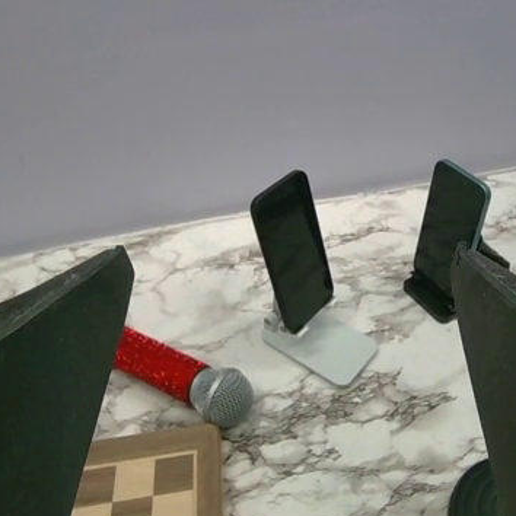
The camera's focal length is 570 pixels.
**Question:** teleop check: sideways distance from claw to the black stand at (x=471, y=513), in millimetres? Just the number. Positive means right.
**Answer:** 127

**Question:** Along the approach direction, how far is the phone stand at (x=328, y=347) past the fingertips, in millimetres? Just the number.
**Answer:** 169

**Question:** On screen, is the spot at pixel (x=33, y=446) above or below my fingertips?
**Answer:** Below

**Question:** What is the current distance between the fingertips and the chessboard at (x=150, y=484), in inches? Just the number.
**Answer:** 15.1

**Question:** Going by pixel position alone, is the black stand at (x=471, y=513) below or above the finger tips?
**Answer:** Below

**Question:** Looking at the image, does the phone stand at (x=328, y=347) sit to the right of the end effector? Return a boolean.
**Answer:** True

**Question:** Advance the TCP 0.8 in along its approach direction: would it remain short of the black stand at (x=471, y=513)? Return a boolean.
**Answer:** False

